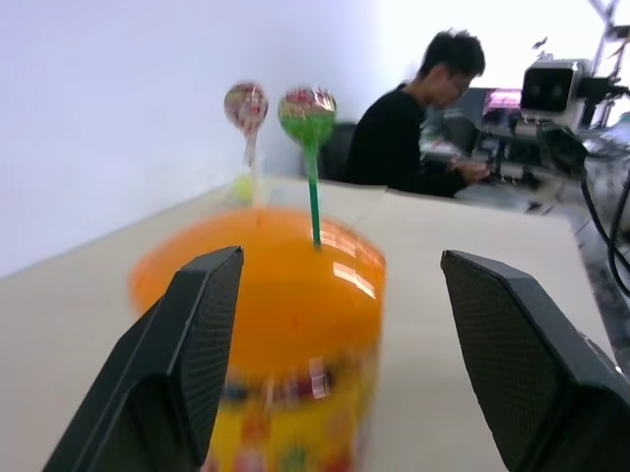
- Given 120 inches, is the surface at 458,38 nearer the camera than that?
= yes
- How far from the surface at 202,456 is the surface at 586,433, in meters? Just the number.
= 0.064
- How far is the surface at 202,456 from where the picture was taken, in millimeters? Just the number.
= 69
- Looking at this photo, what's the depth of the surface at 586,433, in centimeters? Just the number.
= 6.0
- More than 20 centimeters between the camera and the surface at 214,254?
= no
